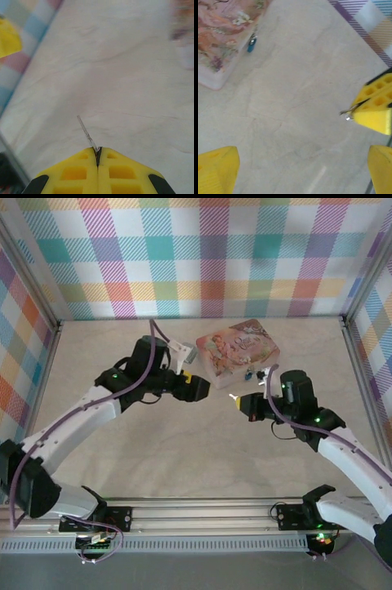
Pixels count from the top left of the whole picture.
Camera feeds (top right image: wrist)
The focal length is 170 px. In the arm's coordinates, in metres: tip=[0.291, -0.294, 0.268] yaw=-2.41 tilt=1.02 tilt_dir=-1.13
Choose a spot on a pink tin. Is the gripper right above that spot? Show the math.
Pink tin: at (213, 23)
Spot straight below the gripper: (240, 173)
Gap right in the image ≈ -0.093 m
Gap up in the image ≈ 0.220 m
Image right, in the arm's axes = (cos(yaw), sin(yaw)) = (cos(-2.41), sin(-2.41)) = (-0.744, -0.668)
Image up, in the arm's axes = (-sin(yaw), cos(yaw)) = (0.668, -0.744)
Move = gap right · image right + gap up · image up = -0.093 · (-0.744, -0.668) + 0.220 · (0.668, -0.744) = (0.216, -0.102) m
Goal = tip + move = (0.291, -0.294) + (0.216, -0.102) = (0.507, -0.396) m
Distance to move = √(0.216² + (-0.102)²) = 0.239 m
Lined up (within 0.02 m)? 0.239 ≥ 0.02, so no
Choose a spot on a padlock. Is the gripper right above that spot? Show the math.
Padlock: at (252, 43)
Spot straight below the gripper: (240, 173)
Gap right in the image ≈ -0.021 m (measured in the arm's xy plane; from this camera angle, the point appears right of the landing spot)
Gap up in the image ≈ 0.240 m
Image right, in the arm's axes = (cos(yaw), sin(yaw)) = (cos(-2.41), sin(-2.41)) = (-0.744, -0.668)
Image up, in the arm's axes = (-sin(yaw), cos(yaw)) = (0.668, -0.744)
Move = gap right · image right + gap up · image up = -0.021 · (-0.744, -0.668) + 0.240 · (0.668, -0.744) = (0.176, -0.165) m
Goal = tip + move = (0.291, -0.294) + (0.176, -0.165) = (0.467, -0.459) m
Distance to move = √(0.176² + (-0.165)²) = 0.241 m
Lined up (within 0.02 m)? 0.241 ≥ 0.02, so no
